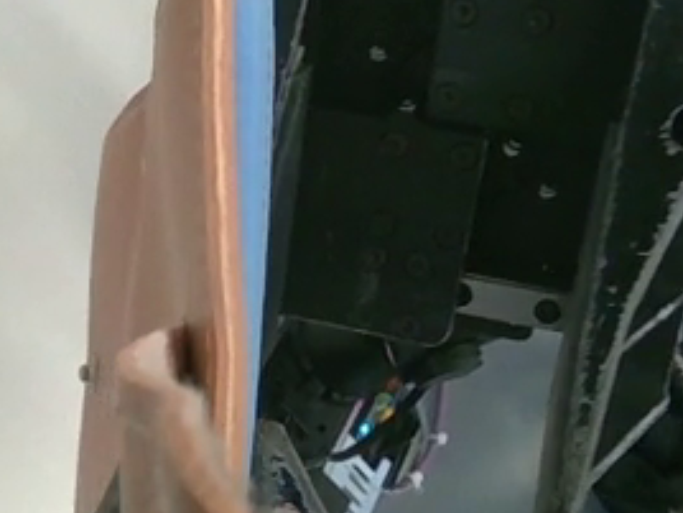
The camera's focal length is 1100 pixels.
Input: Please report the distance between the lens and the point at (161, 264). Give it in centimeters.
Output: Approximately 11.0 cm.
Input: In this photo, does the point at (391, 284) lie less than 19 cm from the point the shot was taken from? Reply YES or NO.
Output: NO.
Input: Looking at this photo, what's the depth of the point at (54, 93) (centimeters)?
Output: That's 64.6 cm.
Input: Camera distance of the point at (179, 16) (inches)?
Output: Its depth is about 4.4 in.
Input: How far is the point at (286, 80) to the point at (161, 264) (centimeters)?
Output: 11.2 cm or so.
